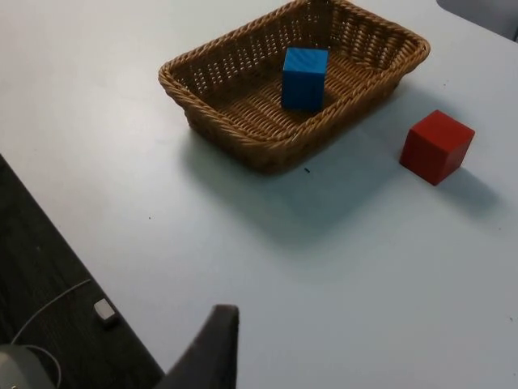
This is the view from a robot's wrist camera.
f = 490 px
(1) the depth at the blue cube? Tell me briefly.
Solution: Looking through the camera, the blue cube is about 571 mm away.
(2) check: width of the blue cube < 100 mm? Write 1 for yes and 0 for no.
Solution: 1
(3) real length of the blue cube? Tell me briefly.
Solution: In the real world, the longest dimension of the blue cube is about 71 mm.
